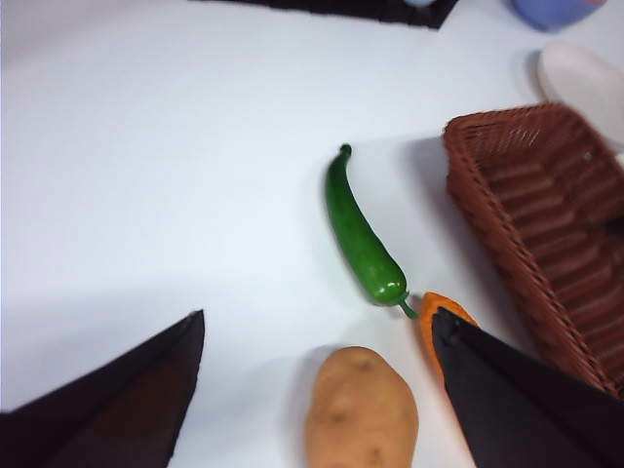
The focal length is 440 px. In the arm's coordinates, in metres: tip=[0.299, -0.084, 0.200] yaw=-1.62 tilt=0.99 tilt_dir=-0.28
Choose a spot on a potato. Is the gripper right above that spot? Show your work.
Potato: at (363, 410)
Spot straight below the gripper: (224, 433)
Offset right in the picture ≈ 0.063 m
Offset up in the picture ≈ 0.003 m
Picture right, in the arm's axes = (cos(yaw), sin(yaw)) = (cos(-1.62), sin(-1.62)) = (-0.049, -0.999)
Picture up, in the arm's axes = (-sin(yaw), cos(yaw)) = (0.999, -0.049)
Move = offset right × picture right + offset up × picture up = 0.063 × (-0.049, -0.999) + 0.003 × (0.999, -0.049) = (0.000, -0.063) m
New position = tip + move = (0.299, -0.084) + (0.000, -0.063) = (0.299, -0.147) m
Distance to move = √(0.000² + (-0.063)²) = 0.063 m
Lined up (within 0.02 m)? 0.063 ≥ 0.02, so no
